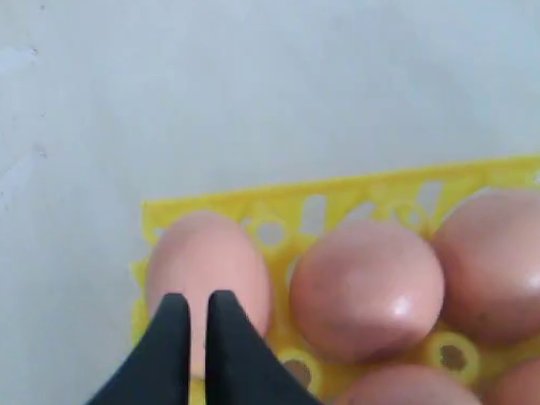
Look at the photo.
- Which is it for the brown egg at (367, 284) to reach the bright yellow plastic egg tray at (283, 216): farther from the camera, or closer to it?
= farther
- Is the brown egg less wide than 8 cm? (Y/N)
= Y
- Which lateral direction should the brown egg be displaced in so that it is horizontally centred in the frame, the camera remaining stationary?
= left
